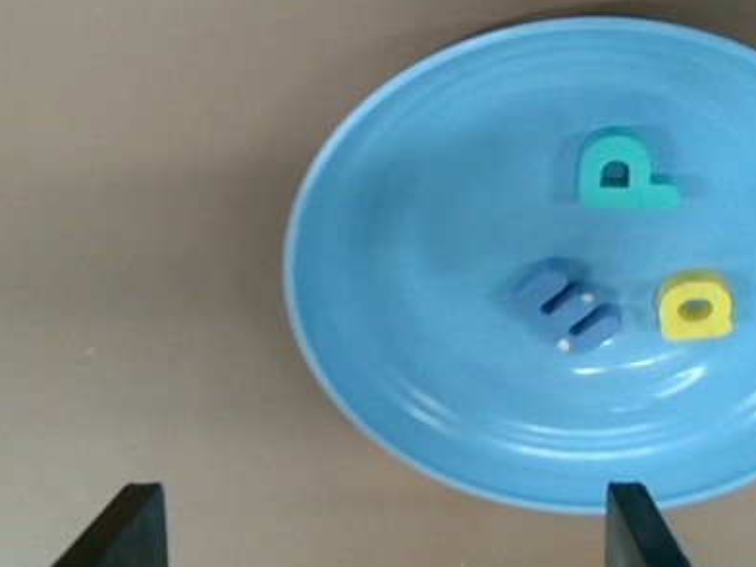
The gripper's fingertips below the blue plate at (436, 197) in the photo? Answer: Yes.
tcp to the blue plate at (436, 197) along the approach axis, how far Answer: 9.4 centimeters from the fingertips.
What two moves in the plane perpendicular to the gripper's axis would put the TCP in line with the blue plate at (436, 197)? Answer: Go 1.0 centimeters to the right and 6.1 centimeters up.
